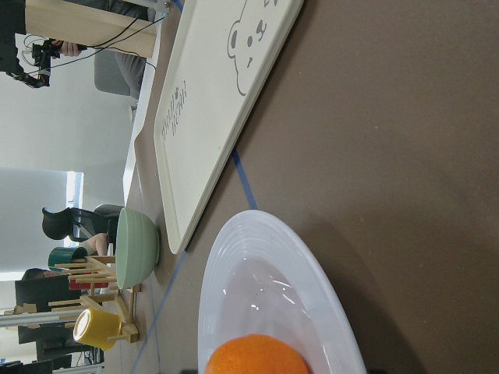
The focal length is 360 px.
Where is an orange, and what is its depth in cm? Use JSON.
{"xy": [253, 354], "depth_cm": 20.4}
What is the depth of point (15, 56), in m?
1.185
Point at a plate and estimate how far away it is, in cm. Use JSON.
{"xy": [266, 284], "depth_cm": 25.0}
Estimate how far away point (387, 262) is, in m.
0.175
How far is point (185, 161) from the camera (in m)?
0.482
